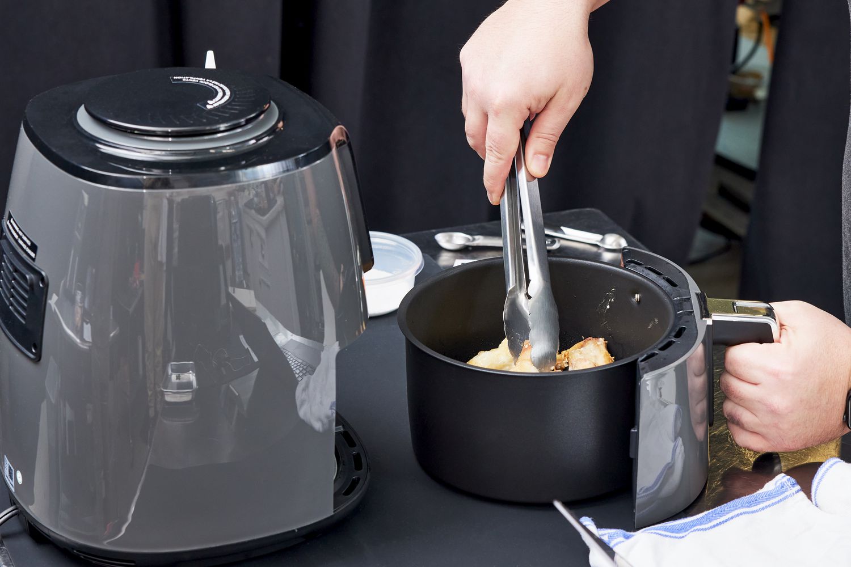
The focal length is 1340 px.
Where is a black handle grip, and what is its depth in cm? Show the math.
Location: (742, 321)
Edges: (712, 318), (779, 326)
Size in pixels = sqrt((779 - 712)^2 + (326 - 318)^2) = 67 px
Physical size ≈ 5.9 cm
Depth = focal length * physical size / size in pixels = 1340 * 5.9 / 67 = 118.0 cm
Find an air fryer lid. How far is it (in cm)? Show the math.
Location: (178, 128)
Edges: (23, 128), (345, 134)
Size in pixels = sqrt((345 - 23)^2 + (134 - 128)^2) = 322 px
Physical size ≈ 24.2 cm
Depth = focal length * physical size / size in pixels = 1340 * 24.2 / 322 = 100.7 cm
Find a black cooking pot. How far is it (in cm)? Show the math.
Location: (544, 407)
Edges: (411, 425), (763, 325)
Size in pixels = sqrt((763 - 411)^2 + (425 - 325)^2) = 366 px
Physical size ≈ 31.0 cm
Depth = focal length * physical size / size in pixels = 1340 * 31.0 / 366 = 113.5 cm
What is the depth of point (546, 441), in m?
1.103
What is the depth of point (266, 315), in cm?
101.4
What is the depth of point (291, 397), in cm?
105.1
